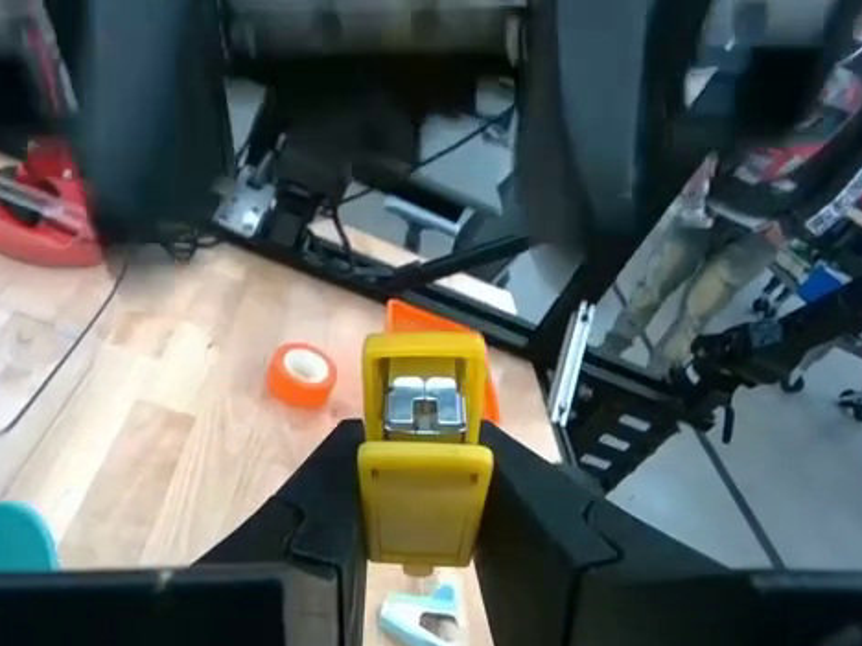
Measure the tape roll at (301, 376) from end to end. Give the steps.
Physical span ≈ 5.9 cm
Endpoints: (272, 361), (331, 390)
Span in pixels = √((331 - 272)² + (390 - 361)²) = 66 px
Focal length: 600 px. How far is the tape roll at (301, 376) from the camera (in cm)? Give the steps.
Depth = focal length × physical span / span in pixels = 600 × 5.9 / 66 = 53.6 cm
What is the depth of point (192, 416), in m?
0.47
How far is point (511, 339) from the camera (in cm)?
76.6
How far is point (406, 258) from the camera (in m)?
0.82
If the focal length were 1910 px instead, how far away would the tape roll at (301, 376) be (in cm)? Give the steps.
Depth = focal length × physical span / span in pixels = 1910 × 5.9 / 66 = 170.7 cm
